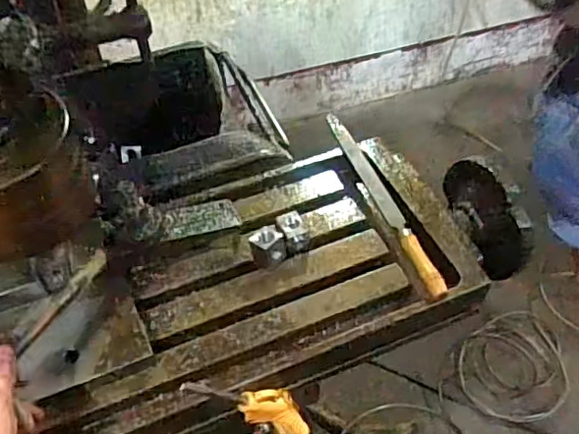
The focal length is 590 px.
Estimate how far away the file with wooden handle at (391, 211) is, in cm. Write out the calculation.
Edges: (329, 114), (440, 298)
Physical span: about 23.5 cm
Span in the image = sqrt((440 - 329)^2 + (298 - 114)^2) = 215 px
Depth = focal length * physical span / span in the image = 590 * 23.5 / 215 = 64.5 cm
